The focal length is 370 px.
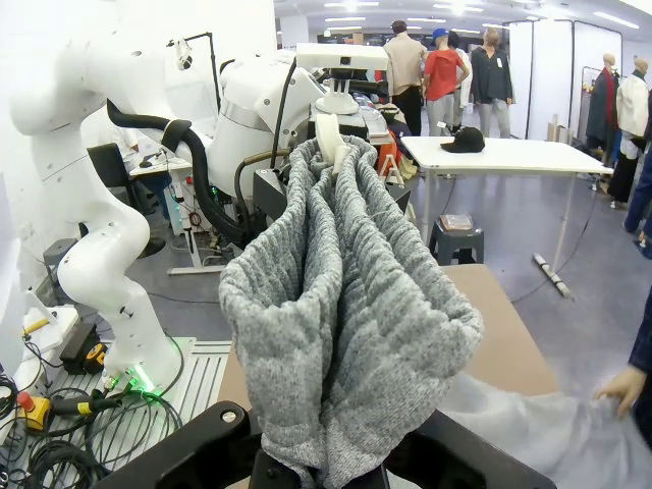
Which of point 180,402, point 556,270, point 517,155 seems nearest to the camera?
point 180,402

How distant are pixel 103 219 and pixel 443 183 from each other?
3563 millimetres

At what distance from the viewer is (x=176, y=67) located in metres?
2.195

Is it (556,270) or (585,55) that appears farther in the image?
(585,55)

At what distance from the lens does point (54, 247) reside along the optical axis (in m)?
2.330

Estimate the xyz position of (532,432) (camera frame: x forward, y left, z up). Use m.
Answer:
(0.449, -0.307, -0.262)

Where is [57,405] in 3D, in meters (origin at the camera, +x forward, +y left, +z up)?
(0.673, 0.647, -0.360)

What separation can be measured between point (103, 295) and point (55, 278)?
2.450 metres

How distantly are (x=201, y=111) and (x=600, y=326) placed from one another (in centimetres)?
292.4

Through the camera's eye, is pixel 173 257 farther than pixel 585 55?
No

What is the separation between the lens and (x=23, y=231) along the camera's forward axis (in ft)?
7.116

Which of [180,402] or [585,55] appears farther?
[585,55]

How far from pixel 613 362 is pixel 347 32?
18.864 ft

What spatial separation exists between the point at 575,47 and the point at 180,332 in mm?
5494

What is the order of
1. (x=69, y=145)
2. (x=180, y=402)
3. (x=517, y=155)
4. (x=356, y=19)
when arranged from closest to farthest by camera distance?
1. (x=69, y=145)
2. (x=180, y=402)
3. (x=517, y=155)
4. (x=356, y=19)

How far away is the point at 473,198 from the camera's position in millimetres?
3379

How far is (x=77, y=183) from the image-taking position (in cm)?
57.9

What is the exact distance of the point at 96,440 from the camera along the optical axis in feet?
2.060

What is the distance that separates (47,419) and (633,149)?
4.204m

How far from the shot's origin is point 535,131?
4729 millimetres

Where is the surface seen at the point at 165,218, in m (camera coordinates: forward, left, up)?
(3.458, 1.600, 0.378)

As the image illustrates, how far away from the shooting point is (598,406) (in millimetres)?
469

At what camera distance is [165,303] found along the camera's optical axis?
2315 millimetres
